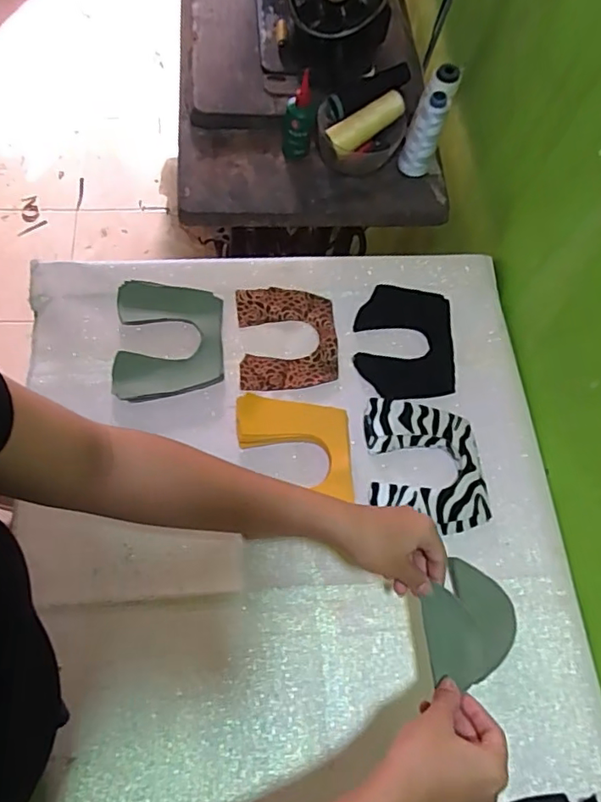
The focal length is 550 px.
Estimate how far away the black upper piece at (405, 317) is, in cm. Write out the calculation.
Edges: (404, 287), (404, 399)
Real size ~ 14.0 cm
Size in the image = 399 - 287 = 112 px
Depth = focal length * real size / size in the image = 550 * 14.0 / 112 = 68.8 cm
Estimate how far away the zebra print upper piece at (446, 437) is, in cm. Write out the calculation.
Edges: (442, 409), (442, 536)
Real size ~ 14.3 cm
Size in the image = 536 - 409 = 127 px
Depth = focal length * real size / size in the image = 550 * 14.3 / 127 = 61.9 cm
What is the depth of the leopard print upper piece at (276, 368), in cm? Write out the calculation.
Edges: (285, 289), (285, 390)
Real size ~ 12.7 cm
Size in the image = 390 - 289 = 101 px
Depth = focal length * real size / size in the image = 550 * 12.7 / 101 = 69.2 cm
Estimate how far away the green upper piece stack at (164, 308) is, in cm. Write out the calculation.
Edges: (140, 280), (140, 402)
Real size ~ 14.8 cm
Size in the image = 402 - 280 = 122 px
Depth = focal length * real size / size in the image = 550 * 14.8 / 122 = 66.7 cm
